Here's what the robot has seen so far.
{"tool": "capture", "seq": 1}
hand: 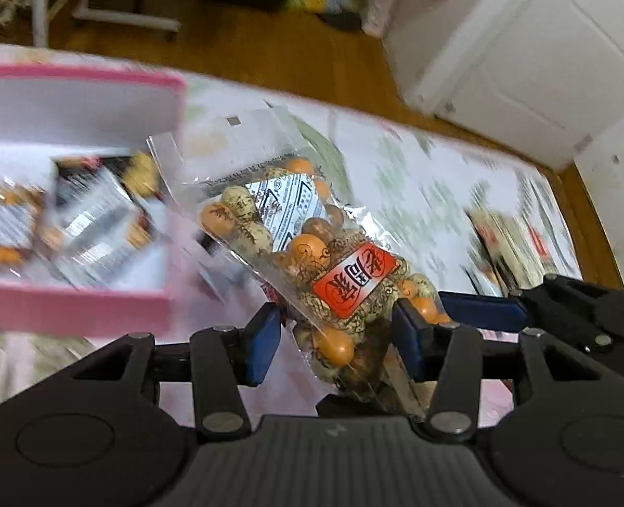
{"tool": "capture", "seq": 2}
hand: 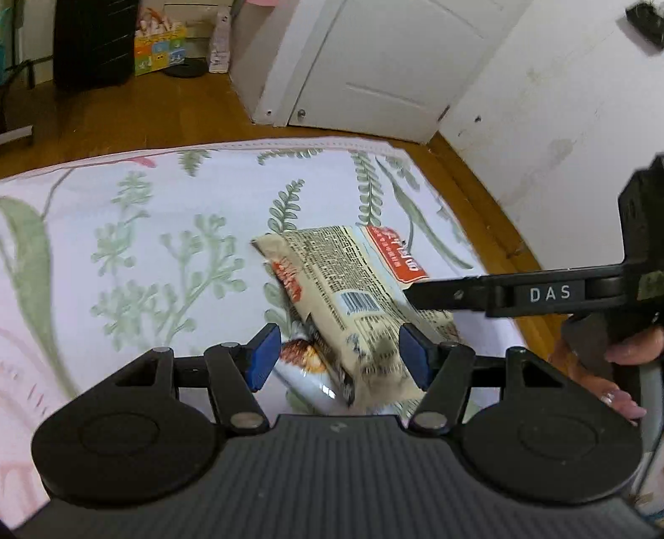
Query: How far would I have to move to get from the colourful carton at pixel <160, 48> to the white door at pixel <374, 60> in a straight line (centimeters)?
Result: 95.8cm
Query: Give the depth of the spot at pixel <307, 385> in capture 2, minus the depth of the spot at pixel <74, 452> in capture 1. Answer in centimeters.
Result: 14.8cm
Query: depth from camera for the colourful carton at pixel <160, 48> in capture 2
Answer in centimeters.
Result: 98.4cm
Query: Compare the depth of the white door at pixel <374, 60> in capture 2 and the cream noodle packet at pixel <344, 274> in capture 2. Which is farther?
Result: the white door
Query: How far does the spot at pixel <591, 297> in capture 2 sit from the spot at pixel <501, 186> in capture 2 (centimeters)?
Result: 147.4cm
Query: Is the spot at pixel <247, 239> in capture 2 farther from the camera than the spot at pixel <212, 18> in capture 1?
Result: no
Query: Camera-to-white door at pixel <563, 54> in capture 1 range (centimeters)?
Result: 110.3cm
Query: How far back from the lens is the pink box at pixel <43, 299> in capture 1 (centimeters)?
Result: 20.0cm
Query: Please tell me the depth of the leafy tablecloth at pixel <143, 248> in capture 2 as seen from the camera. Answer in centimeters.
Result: 22.2cm
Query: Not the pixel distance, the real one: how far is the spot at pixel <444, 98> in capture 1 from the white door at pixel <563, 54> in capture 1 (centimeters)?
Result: 53.2cm
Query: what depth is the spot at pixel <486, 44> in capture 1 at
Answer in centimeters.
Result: 112.4cm
